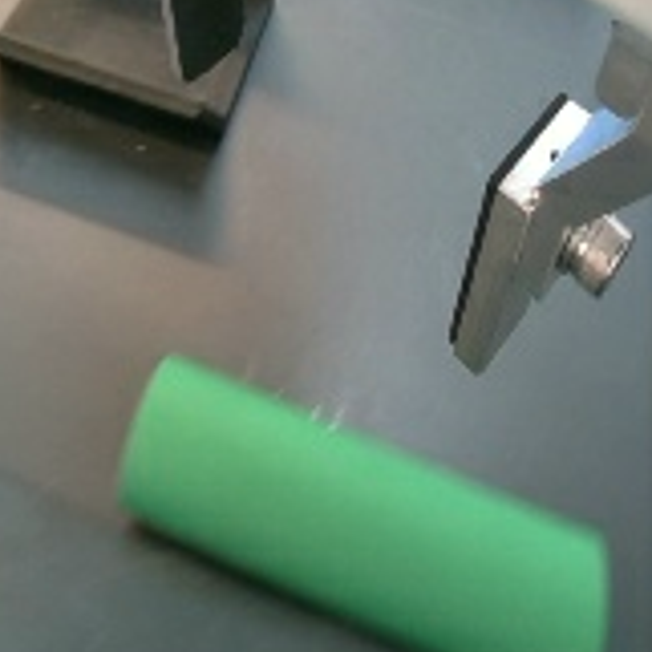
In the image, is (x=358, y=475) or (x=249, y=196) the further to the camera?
(x=249, y=196)

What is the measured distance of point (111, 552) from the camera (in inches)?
7.77

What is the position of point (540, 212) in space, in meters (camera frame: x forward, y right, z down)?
(0.107, 0.036, -0.014)

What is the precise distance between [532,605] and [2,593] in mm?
151

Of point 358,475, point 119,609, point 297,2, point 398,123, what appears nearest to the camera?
point 119,609

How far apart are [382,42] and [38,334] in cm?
20.2

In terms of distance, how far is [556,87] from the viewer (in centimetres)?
32.6

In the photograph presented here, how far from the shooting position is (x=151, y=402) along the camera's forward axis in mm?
205

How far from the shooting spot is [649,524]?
236 millimetres

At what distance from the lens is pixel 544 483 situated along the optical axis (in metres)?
0.24

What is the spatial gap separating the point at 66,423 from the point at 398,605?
12.8 centimetres

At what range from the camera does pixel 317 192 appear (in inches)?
11.17

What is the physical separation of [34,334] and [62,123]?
0.09m

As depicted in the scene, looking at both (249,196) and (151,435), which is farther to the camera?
(249,196)

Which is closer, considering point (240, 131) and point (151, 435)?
point (151, 435)

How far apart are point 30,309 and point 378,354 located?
0.458 feet

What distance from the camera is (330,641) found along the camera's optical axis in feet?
0.64

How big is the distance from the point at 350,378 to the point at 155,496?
0.273ft

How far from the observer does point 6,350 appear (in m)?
0.24

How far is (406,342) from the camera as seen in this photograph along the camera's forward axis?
25.7cm

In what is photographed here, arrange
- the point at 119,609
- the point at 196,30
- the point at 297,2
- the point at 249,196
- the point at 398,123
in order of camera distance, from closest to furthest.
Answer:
the point at 196,30 → the point at 119,609 → the point at 249,196 → the point at 398,123 → the point at 297,2

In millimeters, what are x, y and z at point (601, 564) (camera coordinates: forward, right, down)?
(199, 84, 55)

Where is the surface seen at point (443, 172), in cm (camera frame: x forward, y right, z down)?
(29.5, 5.5, -5.4)
